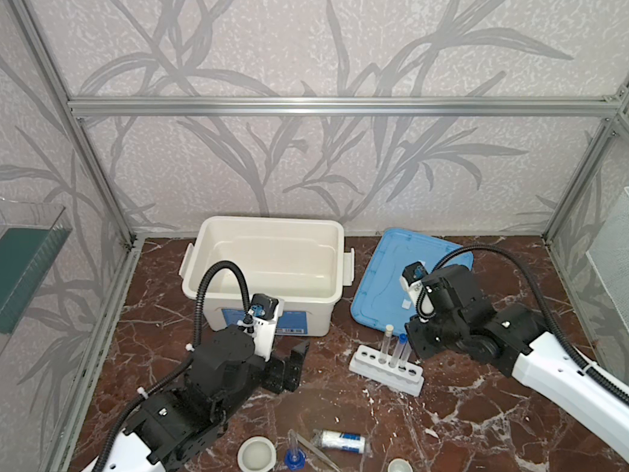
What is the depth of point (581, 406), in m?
0.485
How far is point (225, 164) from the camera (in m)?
1.116
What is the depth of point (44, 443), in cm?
91.9
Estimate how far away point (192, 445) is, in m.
0.514
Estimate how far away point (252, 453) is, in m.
0.853
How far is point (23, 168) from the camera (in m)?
0.868
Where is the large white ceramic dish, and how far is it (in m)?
(257, 456), 0.852 m
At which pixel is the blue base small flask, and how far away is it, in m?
(295, 459), 0.859 m
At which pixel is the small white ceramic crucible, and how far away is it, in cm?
(400, 471), 83.8 cm
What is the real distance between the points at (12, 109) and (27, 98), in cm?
5.4
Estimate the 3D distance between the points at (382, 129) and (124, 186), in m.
0.673
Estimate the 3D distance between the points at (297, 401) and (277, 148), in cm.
59.4
